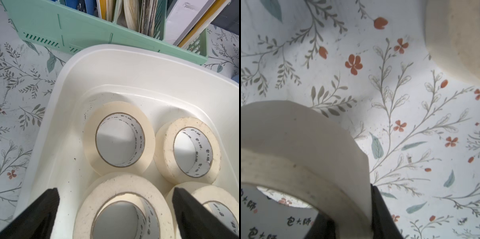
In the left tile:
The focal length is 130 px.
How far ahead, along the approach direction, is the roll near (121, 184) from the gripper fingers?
4.8 cm
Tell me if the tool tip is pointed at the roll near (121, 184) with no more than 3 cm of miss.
no
